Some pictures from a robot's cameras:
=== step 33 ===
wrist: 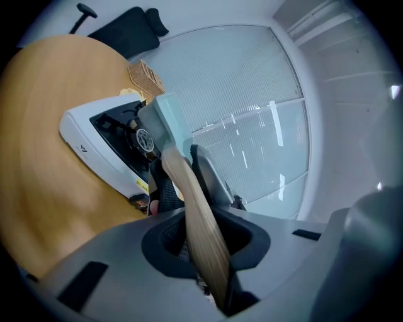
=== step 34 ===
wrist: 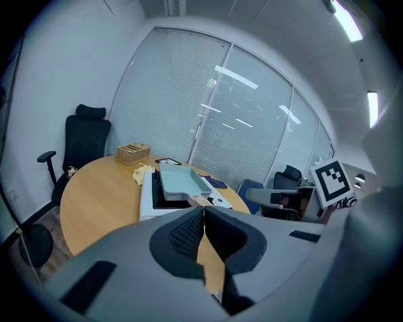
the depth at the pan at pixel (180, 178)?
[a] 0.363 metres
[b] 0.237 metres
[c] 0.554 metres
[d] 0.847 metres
a
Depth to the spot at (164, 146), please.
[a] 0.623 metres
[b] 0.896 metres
b
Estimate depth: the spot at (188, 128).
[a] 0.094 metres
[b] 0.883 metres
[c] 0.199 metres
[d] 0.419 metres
b
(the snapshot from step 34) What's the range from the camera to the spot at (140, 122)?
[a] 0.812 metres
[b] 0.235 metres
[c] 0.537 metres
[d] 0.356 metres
a
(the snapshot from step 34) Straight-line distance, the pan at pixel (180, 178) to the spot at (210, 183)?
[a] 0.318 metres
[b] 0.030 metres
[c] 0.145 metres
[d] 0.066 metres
a
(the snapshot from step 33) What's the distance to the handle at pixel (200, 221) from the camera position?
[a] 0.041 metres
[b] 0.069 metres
b
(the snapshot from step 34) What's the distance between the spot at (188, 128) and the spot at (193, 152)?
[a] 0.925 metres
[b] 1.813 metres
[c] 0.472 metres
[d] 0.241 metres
d
